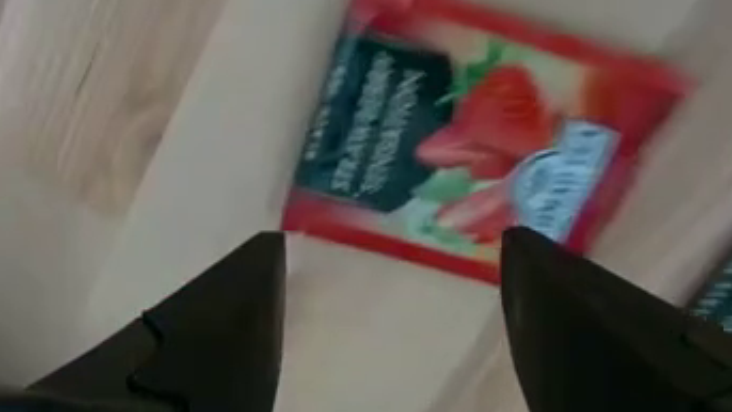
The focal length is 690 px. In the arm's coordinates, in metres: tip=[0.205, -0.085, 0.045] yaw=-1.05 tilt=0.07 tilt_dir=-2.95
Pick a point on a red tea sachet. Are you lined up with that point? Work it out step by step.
Red tea sachet: at (476, 135)
Spot straight below the gripper: (384, 129)
Gap right in the picture ≈ 0.021 m
Gap up in the picture ≈ -0.001 m
Picture right, in the arm's axes = (cos(yaw), sin(yaw)) = (cos(-1.05), sin(-1.05)) = (0.498, -0.867)
Picture up, in the arm's axes = (-sin(yaw), cos(yaw)) = (0.867, 0.498)
Move = gap right × picture right + gap up × picture up = 0.021 × (0.498, -0.867) + (-0.001) × (0.867, 0.498) = (0.010, -0.019) m
Goal = tip + move = (0.205, -0.085) + (0.010, -0.019) = (0.215, -0.104) m
Length of the move = √(0.010² + (-0.019)²) = 0.021 m
Lined up (within 0.02 m)? 0.021 ≥ 0.02, so no
